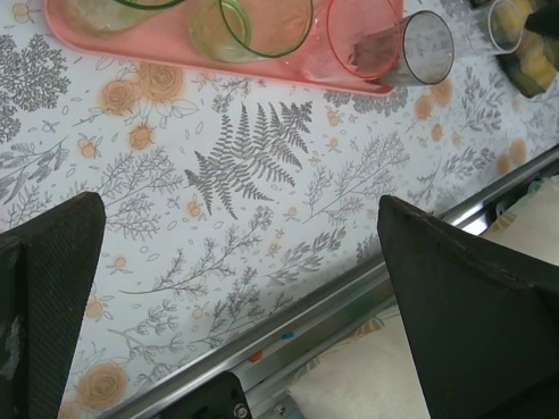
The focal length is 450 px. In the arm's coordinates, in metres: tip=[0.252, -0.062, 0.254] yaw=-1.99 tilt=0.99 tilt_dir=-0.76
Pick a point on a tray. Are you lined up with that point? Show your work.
Tray: pixel (166, 56)
Spot straight below the gripper: (110, 179)
Gap right in the picture ≈ 0.047 m
Gap up in the picture ≈ 0.108 m
Picture right, in the arm's axes = (cos(yaw), sin(yaw)) = (cos(-1.99), sin(-1.99)) = (-0.407, -0.913)
Picture up, in the arm's axes = (-sin(yaw), cos(yaw)) = (0.913, -0.407)
Move = gap right · picture right + gap up · picture up = 0.047 · (-0.407, -0.913) + 0.108 · (0.913, -0.407) = (0.079, -0.087) m
New position = tip + move = (0.252, -0.062) + (0.079, -0.087) = (0.331, -0.149) m
Length of the move = √(0.079² + (-0.087)²) = 0.118 m
Lined up (within 0.02 m)? 0.118 ≥ 0.02, so no
